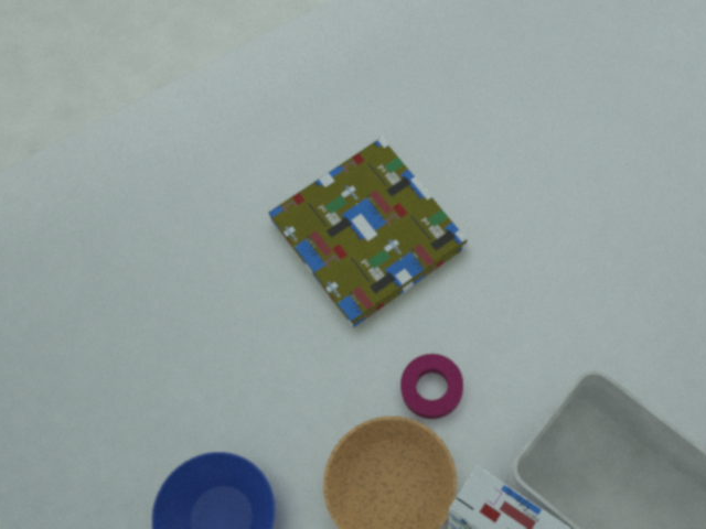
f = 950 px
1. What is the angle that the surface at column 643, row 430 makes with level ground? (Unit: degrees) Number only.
90
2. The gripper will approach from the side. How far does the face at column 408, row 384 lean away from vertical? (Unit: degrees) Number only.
90
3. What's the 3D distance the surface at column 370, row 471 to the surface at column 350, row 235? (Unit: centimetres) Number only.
24
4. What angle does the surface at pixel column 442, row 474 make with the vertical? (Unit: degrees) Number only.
27
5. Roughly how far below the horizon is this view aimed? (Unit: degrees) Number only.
69
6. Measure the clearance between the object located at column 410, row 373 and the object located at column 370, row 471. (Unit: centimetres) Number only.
2
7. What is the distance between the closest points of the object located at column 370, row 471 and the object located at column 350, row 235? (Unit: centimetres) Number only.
11
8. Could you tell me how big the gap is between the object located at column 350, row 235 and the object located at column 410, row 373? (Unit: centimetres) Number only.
7
